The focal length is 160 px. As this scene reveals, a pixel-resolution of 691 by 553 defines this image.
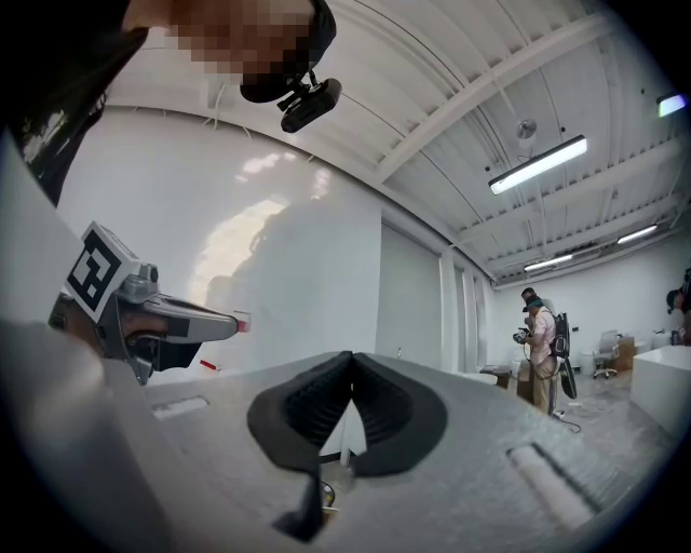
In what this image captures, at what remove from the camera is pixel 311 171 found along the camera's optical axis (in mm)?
1454

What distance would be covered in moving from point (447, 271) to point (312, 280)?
2.36 metres

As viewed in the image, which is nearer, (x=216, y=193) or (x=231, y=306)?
(x=231, y=306)

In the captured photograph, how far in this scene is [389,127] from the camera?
1.22 meters

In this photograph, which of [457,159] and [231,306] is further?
[457,159]

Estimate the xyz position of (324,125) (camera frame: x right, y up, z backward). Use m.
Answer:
(-0.245, 1.431, -1.256)

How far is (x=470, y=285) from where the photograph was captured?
300.1 cm

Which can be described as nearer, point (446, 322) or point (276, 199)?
point (276, 199)

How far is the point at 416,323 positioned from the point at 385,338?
22.83 inches

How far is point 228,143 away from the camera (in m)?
1.05

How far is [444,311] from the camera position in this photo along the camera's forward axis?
2.38 metres

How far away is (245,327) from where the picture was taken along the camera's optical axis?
2.363 feet

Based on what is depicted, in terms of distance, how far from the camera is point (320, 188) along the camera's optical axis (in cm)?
145.7

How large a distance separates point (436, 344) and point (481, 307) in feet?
6.74

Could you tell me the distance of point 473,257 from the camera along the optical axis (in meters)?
2.87

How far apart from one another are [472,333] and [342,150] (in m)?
3.77

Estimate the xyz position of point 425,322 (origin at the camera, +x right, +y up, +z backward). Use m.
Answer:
(1.058, -0.687, -2.091)
